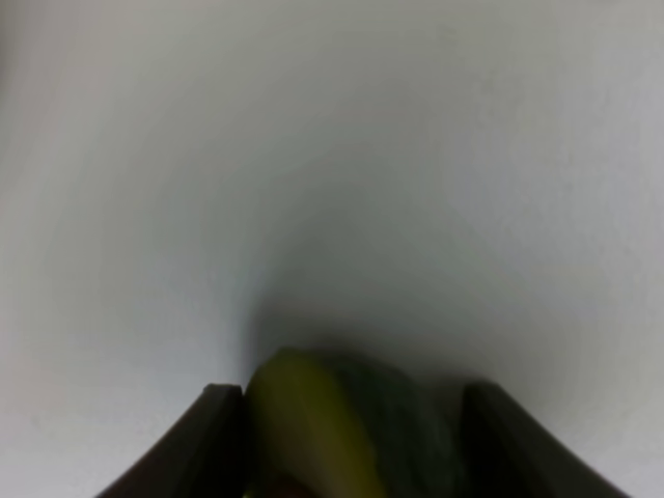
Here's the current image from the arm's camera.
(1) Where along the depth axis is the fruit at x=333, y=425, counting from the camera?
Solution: approx. 9.3 centimeters
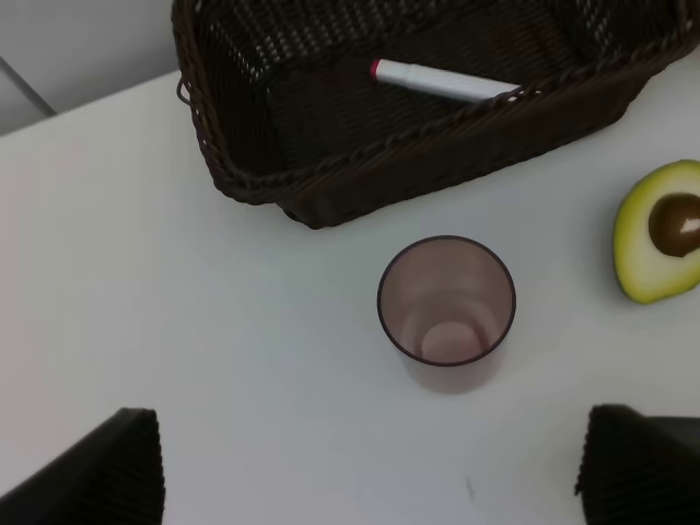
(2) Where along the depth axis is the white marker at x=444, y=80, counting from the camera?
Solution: approx. 47.7 centimeters
